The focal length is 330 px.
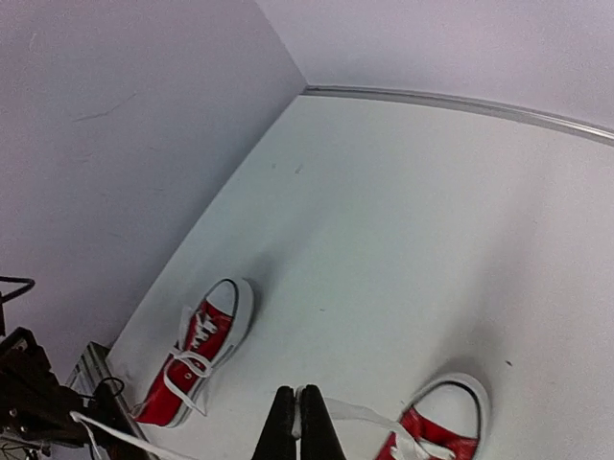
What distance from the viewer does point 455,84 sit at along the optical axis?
19.09 inches

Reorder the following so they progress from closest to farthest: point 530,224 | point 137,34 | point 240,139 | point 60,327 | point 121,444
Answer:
1. point 530,224
2. point 121,444
3. point 137,34
4. point 60,327
5. point 240,139

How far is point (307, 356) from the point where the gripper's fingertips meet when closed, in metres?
0.298

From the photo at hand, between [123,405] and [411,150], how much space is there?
62.8cm

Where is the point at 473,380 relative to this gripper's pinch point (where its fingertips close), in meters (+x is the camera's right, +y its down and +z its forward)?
(0.154, 0.084, 0.155)

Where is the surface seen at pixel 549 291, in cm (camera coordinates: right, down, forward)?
(26.2, 6.4, 27.7)

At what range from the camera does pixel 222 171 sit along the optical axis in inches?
25.69

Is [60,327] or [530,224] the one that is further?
[60,327]

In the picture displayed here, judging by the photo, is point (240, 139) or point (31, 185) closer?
point (31, 185)

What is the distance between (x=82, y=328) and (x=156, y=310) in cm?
17.2

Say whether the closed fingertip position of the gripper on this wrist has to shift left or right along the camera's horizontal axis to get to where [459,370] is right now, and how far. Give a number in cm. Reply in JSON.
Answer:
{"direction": "right", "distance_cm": 15.8}

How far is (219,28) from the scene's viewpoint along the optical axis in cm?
54.5

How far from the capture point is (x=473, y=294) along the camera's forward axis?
1.050 feet

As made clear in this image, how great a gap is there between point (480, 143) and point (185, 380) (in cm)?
51.8

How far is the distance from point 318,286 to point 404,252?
4.58 inches

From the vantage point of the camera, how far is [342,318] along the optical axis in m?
0.380

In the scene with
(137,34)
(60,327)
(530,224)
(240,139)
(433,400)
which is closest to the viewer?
(433,400)

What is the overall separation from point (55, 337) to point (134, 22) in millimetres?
591

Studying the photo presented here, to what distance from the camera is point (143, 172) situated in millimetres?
537

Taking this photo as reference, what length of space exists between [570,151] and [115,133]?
0.690m

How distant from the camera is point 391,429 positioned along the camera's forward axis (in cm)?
27.2

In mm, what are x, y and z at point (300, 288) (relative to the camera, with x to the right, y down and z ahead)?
(1, 77, 431)

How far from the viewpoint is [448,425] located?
0.757 ft

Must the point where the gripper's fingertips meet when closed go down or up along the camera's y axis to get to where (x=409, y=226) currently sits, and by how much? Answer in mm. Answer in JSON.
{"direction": "up", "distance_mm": 56}

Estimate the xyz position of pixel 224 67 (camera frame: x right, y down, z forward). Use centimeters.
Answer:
(-14.8, -32.1, 58.5)

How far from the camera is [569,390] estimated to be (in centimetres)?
21.7

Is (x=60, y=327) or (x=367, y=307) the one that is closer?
(x=367, y=307)
